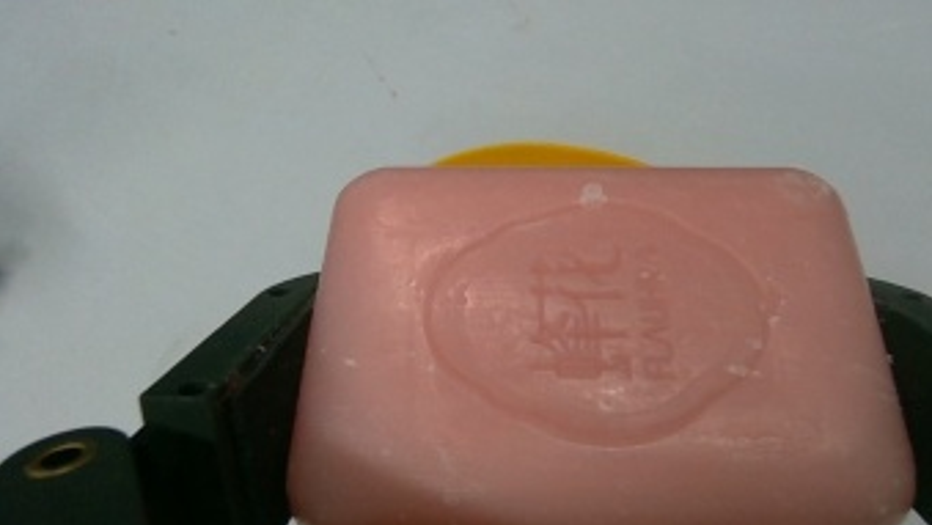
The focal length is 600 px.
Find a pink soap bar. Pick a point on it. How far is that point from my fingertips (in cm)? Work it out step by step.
Where the fingertips would meet: pixel (581, 328), depth ≈ 11.2 cm
Pink soap bar: pixel (597, 377), depth ≈ 7.3 cm
Ahead = object depth − fingertip depth = 7.3 − 11.2 = -3.9 cm
Right of the fingertips ≈ -0.1 cm
Down from the fingertips ≈ 0.3 cm
Straight-line distance = √(ahead² + right² + down²) = √((-3.9)² + (-0.1)² + 0.3²) = 3.9 cm
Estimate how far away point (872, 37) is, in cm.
25.1
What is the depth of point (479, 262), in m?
0.08
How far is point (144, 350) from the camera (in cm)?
24.3
